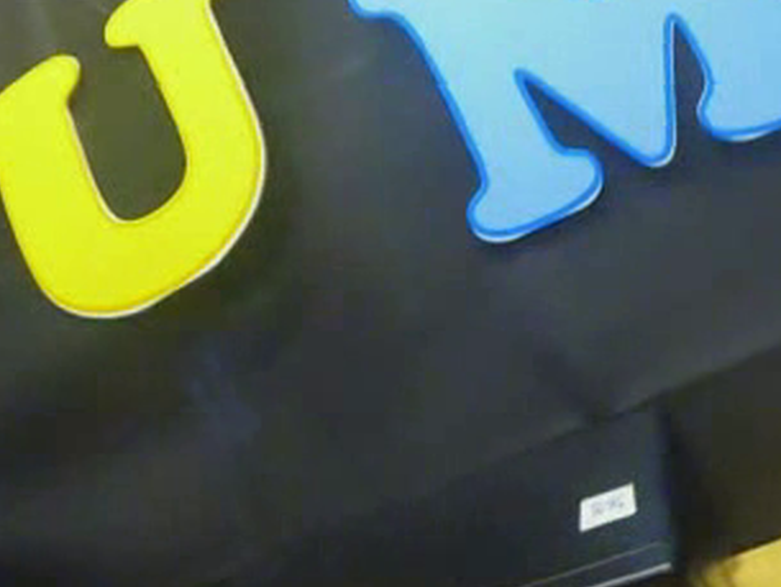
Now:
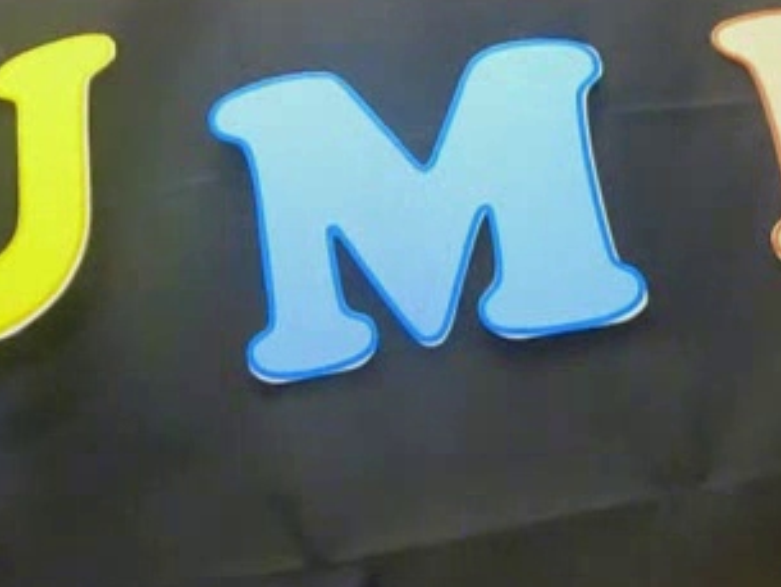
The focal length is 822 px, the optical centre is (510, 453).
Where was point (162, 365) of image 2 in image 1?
[379, 255]
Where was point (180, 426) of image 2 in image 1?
[414, 314]
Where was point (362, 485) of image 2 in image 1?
[634, 330]
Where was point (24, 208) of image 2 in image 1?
[187, 141]
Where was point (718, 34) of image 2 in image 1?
out of view
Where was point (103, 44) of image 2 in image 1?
out of view
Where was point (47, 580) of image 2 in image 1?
[322, 503]
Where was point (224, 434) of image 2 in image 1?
[463, 309]
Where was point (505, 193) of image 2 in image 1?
out of view
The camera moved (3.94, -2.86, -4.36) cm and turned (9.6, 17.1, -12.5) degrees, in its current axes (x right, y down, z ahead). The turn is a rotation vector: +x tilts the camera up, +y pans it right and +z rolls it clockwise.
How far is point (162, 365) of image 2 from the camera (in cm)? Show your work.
In image 1: (379, 255)
Lens distortion: too large to triangulate
Depth by eye ~ 62.7 cm
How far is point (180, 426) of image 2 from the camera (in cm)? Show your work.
In image 1: (414, 314)
Lens distortion: too large to triangulate
Depth by eye ~ 63.5 cm
